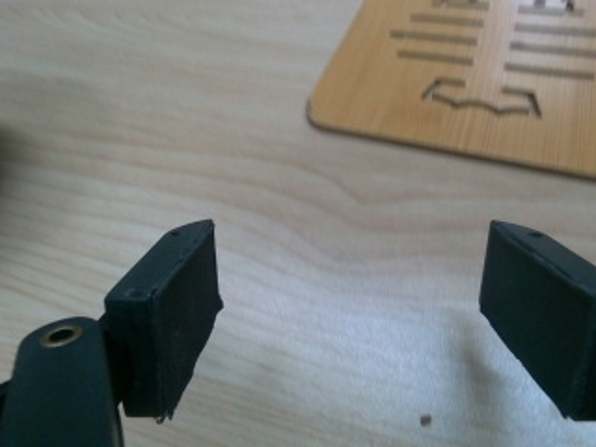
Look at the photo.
Find the distance between the spot at pixel (474, 23) and the spot at pixel (17, 129). I need it in millimeters. Roughly is fine. Tell me briefly. -> Straight line: 234 millimetres.
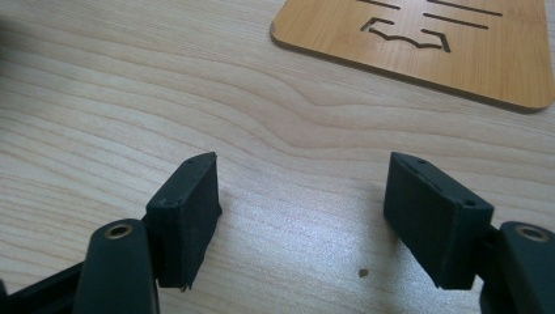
Find the distance between the spot at pixel (224, 224) and the spot at pixel (395, 249). I need it in millimeters. Roughly is fine. Tell me briefly. -> Straight line: 63 millimetres.
